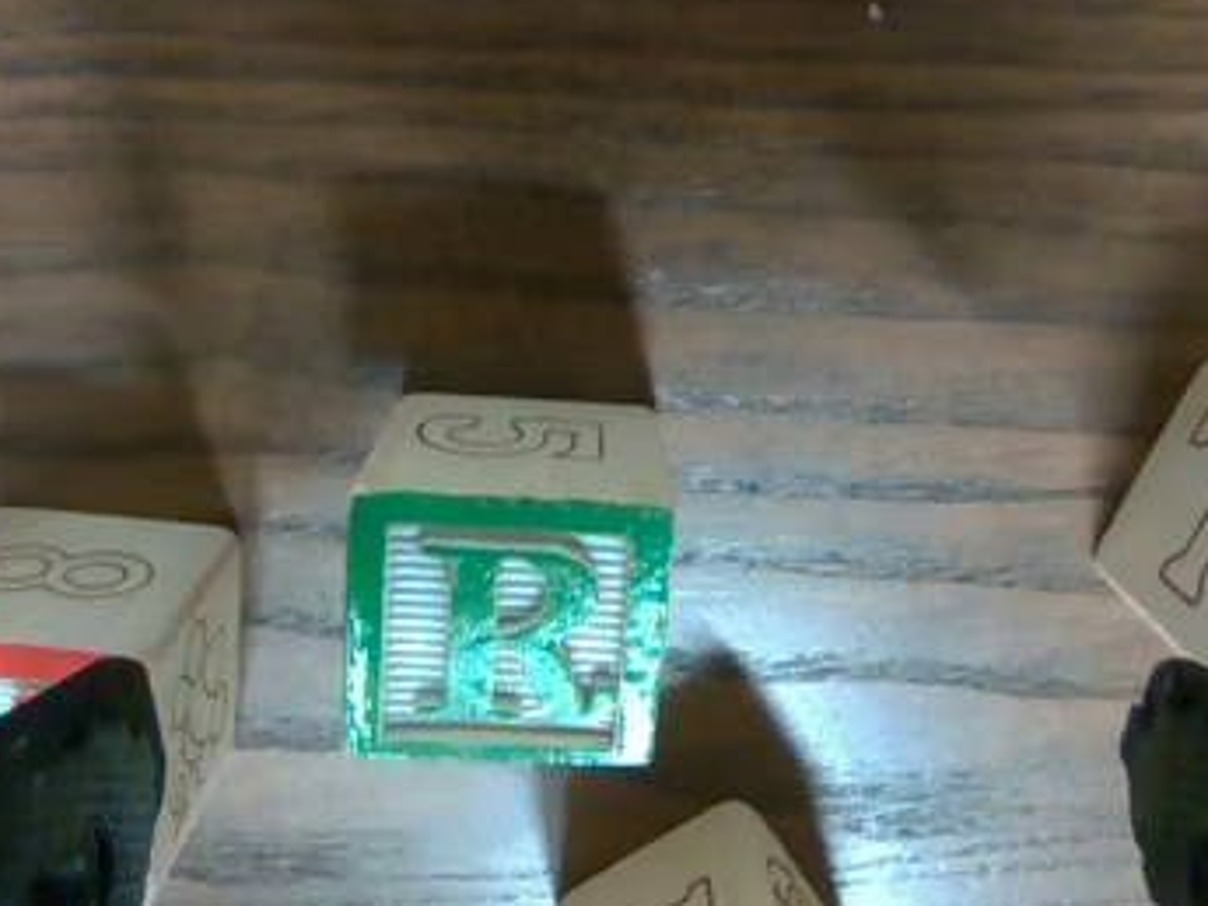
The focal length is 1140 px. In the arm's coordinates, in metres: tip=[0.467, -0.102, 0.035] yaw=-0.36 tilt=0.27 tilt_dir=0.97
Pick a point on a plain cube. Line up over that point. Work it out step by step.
Plain cube: at (691, 900)
Where the gripper would land: (618, 666)
Gap right in the image: about 0.009 m
Gap up in the image: about -0.039 m
Image right, in the arm's axes = (cos(yaw), sin(yaw)) = (cos(-0.36), sin(-0.36)) = (0.936, -0.352)
Image up, in the arm's axes = (-sin(yaw), cos(yaw)) = (0.352, 0.936)
Move = gap right * image right + gap up * image up = 0.009 * (0.936, -0.352) + (-0.039) * (0.352, 0.936) = (-0.005, -0.040) m
Target = tip + move = (0.467, -0.102) + (-0.005, -0.040) = (0.462, -0.142) m
Distance to move = sqrt((-0.005)^2 + (-0.040)^2) = 0.040 m
Already lined up (within 0.02 m)? 0.040 >= 0.02, so no
